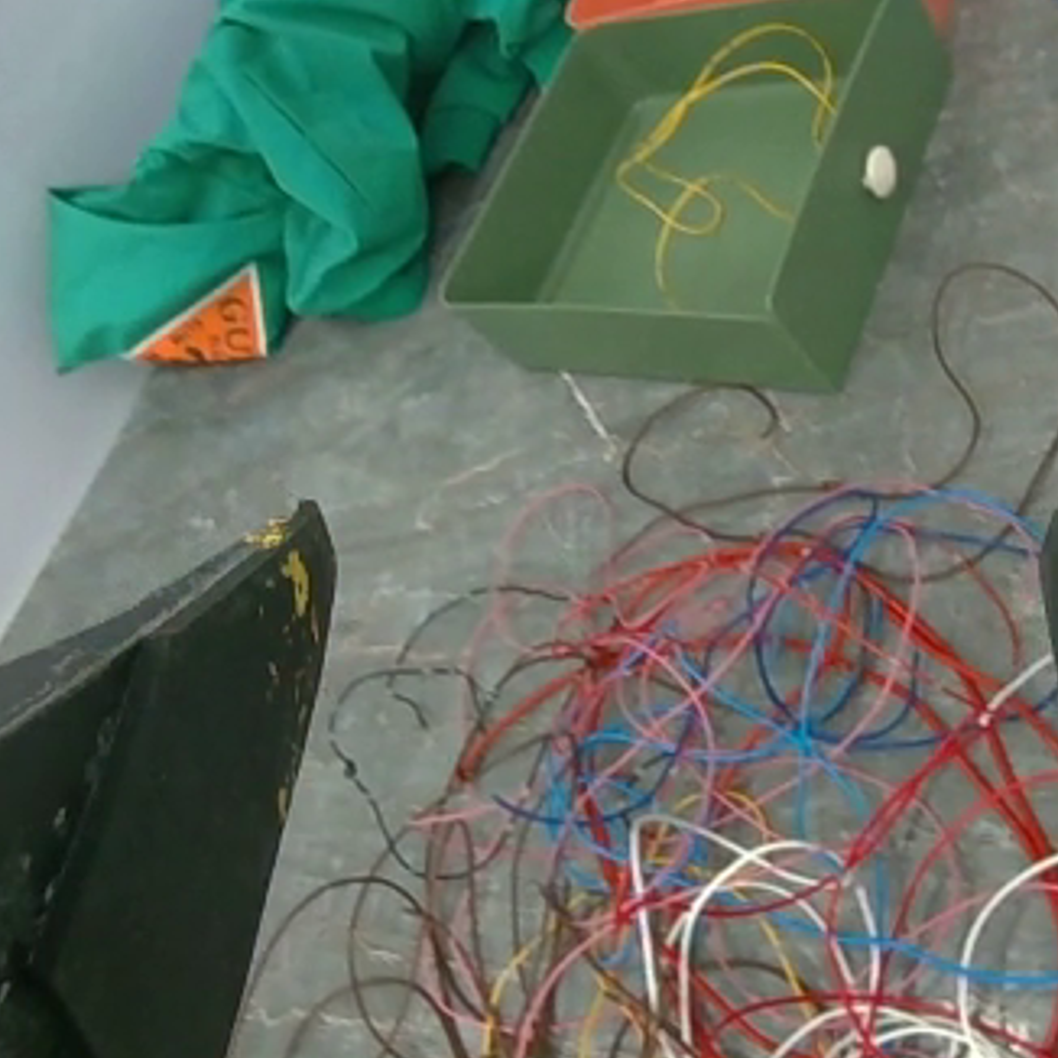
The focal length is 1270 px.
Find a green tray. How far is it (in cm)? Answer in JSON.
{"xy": [777, 277], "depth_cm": 48.9}
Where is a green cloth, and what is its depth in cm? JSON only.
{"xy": [371, 56], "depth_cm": 67.5}
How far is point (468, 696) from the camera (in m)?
0.541
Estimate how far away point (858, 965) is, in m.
0.397
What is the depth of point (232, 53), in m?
0.652
